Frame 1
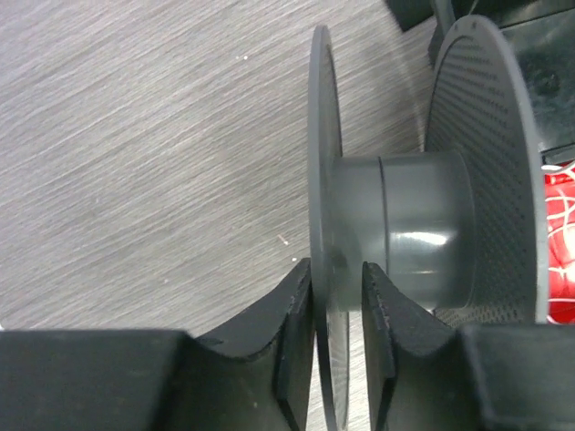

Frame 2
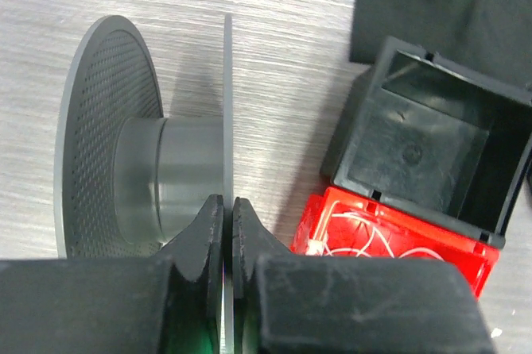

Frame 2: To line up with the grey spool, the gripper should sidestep left.
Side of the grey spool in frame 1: right.
